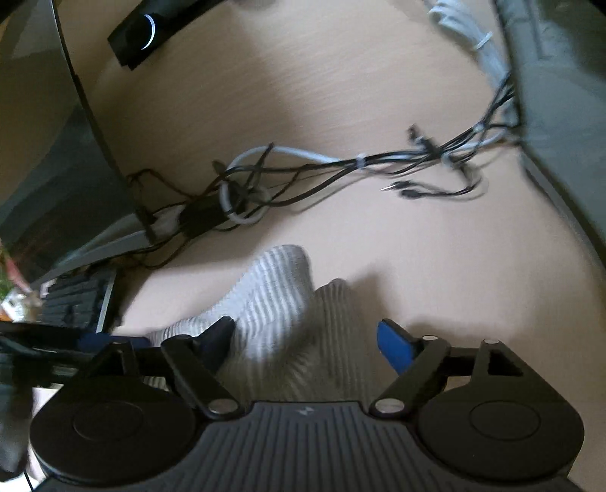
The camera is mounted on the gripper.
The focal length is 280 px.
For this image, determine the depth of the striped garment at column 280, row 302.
13.5 cm

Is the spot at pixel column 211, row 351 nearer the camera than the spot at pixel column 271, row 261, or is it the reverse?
the spot at pixel column 211, row 351

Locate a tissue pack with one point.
not in this picture

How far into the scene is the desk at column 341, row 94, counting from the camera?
31.1 cm

